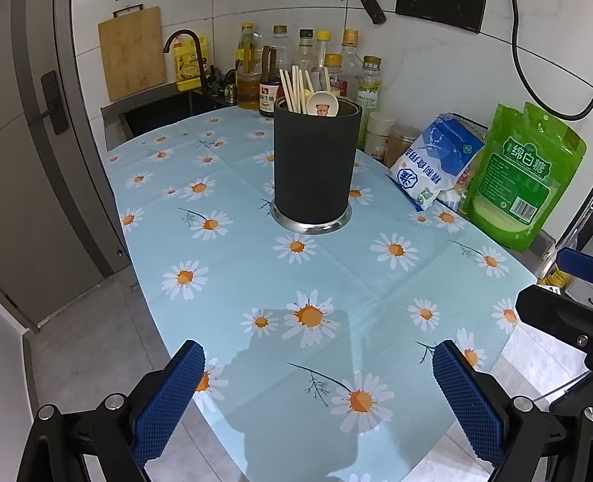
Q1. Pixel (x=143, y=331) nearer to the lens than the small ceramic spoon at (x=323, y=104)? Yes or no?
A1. No.

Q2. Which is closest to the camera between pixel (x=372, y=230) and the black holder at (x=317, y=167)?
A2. The black holder at (x=317, y=167).

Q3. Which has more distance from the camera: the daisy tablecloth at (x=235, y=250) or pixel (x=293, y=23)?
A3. Pixel (x=293, y=23).

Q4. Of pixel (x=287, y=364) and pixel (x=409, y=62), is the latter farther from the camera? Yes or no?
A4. Yes.

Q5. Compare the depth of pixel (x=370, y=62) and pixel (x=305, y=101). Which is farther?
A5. Pixel (x=370, y=62).

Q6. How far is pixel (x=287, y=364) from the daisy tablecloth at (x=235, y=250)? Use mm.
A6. Approximately 167 millimeters.

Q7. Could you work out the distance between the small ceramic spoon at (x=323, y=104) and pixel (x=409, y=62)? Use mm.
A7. Approximately 254 millimeters.

